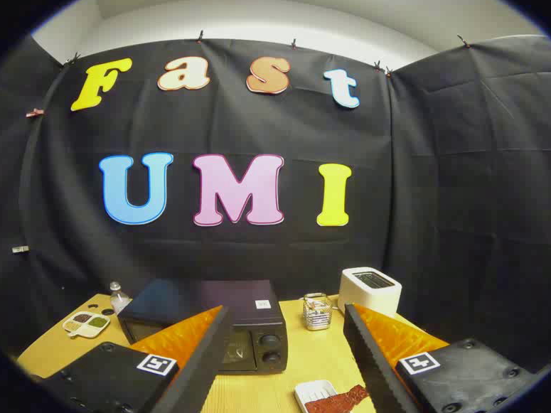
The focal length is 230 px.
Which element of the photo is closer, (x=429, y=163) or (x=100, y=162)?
(x=100, y=162)

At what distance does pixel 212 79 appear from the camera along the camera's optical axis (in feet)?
2.808

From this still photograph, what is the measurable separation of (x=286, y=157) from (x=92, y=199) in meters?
0.843

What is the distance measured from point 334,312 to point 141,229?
2.561 feet

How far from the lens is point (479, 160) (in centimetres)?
65.5

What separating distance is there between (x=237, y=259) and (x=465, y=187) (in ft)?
3.303

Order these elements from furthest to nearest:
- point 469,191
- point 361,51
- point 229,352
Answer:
1. point 361,51
2. point 469,191
3. point 229,352

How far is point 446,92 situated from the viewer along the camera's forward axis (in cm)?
75.0

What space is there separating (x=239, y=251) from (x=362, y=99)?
1.042m

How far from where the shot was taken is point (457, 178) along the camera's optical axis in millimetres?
770

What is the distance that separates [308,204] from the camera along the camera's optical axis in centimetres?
95.9

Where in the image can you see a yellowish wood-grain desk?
(259, 410)

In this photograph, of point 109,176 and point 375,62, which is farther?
point 375,62

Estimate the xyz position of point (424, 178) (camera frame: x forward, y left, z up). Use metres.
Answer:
(0.941, -0.707, 0.158)

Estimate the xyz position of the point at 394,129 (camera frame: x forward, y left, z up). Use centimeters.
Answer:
(106.3, -62.9, 48.1)

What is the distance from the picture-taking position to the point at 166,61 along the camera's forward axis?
79.6 centimetres

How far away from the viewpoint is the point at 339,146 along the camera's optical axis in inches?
39.53

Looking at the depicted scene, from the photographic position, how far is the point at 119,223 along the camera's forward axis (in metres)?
0.770
